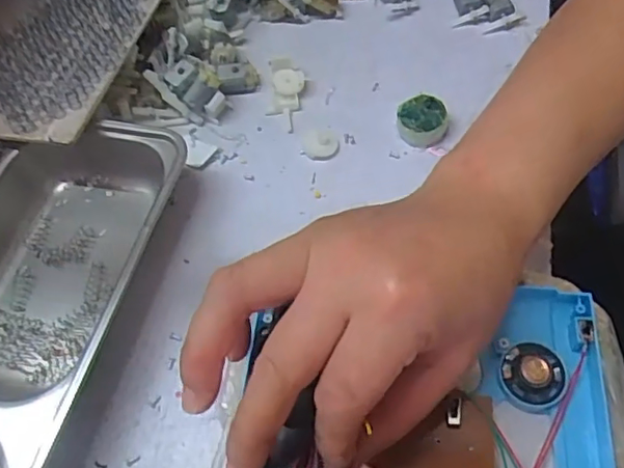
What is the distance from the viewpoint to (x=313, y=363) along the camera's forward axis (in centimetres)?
20.8

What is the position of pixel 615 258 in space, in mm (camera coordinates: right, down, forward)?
(212, 18, 398)

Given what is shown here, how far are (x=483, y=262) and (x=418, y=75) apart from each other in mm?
247

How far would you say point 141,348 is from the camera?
33.9 cm

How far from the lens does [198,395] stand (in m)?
0.223

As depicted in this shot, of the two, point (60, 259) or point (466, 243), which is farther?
point (60, 259)

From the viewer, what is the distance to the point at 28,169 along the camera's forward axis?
1.239 feet

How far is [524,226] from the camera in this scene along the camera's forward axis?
239 millimetres

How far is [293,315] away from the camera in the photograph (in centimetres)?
21.2

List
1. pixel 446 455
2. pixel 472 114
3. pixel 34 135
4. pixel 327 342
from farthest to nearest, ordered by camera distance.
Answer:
1. pixel 472 114
2. pixel 34 135
3. pixel 446 455
4. pixel 327 342

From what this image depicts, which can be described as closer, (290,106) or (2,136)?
(2,136)

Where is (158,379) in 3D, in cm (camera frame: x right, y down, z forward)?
(-8.2, 7.8, 32.7)

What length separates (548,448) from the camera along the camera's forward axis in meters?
0.257

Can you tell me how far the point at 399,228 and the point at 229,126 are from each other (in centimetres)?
22.4

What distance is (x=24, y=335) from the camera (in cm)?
34.1

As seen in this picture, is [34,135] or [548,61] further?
[34,135]

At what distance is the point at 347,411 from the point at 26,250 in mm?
250

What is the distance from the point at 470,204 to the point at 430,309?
5.4 cm

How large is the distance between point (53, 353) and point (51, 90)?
15.7cm

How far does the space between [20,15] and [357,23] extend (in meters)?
0.239

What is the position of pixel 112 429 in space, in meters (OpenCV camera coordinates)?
(-0.102, 0.100, 0.317)

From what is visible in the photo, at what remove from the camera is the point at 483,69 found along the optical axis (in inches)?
16.33

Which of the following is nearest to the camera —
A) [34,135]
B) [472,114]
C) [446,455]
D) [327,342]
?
[327,342]
